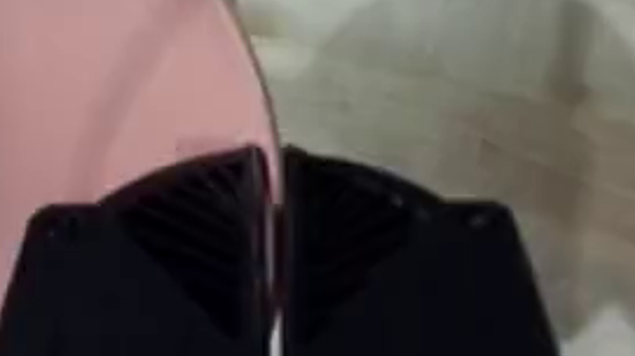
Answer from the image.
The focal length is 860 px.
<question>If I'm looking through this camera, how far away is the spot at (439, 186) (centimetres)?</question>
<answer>approximately 39cm</answer>
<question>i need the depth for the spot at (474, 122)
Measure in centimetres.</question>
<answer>approximately 39cm</answer>
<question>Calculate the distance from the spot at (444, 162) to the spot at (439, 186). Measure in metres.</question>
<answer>approximately 0.01m</answer>
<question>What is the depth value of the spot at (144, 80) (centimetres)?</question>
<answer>approximately 21cm</answer>
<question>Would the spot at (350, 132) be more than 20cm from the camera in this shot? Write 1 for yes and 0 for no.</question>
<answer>1</answer>
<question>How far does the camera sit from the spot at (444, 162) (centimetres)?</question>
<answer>approximately 39cm</answer>
